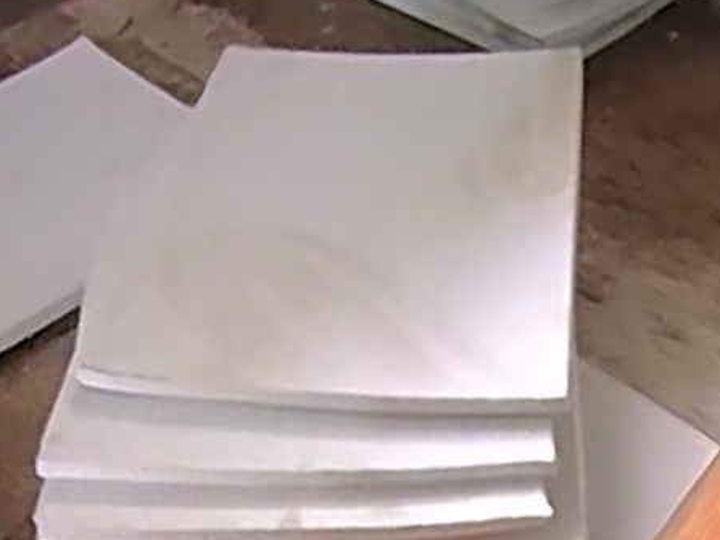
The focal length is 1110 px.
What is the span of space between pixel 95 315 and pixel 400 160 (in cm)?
18.2

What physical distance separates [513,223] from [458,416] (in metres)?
0.121

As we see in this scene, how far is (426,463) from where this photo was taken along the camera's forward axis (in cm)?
46.0

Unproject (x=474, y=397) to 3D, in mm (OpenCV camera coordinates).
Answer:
(48, 54, 471)

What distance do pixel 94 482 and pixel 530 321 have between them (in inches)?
7.97

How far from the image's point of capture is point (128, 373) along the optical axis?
19.16 inches

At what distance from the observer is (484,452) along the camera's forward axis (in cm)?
45.7

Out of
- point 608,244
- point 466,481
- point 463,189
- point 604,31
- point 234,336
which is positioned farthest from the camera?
point 604,31

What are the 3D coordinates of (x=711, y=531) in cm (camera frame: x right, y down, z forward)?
(14.6, 10.9, 46.7)

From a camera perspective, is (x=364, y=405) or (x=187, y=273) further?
(x=187, y=273)

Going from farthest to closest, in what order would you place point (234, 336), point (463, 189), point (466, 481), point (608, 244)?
1. point (608, 244)
2. point (463, 189)
3. point (234, 336)
4. point (466, 481)

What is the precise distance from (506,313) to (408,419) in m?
0.071

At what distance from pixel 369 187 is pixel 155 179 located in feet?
0.390

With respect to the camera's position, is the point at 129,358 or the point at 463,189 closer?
the point at 129,358

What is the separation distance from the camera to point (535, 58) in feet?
2.076

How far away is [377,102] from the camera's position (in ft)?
2.081

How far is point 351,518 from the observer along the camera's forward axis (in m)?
0.452

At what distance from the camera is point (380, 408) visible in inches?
18.79

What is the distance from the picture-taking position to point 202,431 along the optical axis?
471 mm

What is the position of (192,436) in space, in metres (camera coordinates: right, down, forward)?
(-0.071, 0.071, 0.470)

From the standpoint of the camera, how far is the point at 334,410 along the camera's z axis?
1.566 ft

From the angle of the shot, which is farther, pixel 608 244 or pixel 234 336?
pixel 608 244

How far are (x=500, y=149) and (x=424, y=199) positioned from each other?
55 millimetres
